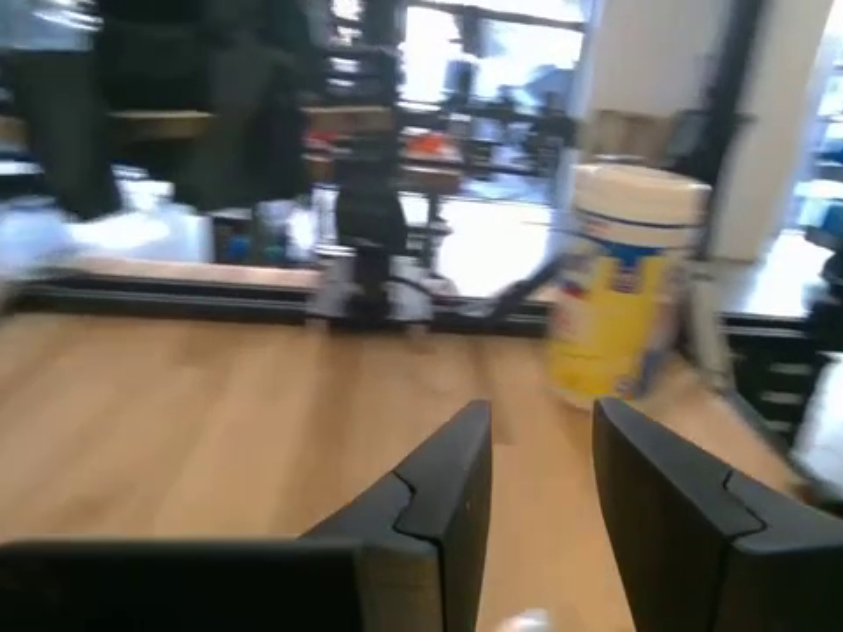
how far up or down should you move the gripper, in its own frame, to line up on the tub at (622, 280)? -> Down: 72 mm.
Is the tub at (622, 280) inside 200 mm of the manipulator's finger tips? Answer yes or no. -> No.
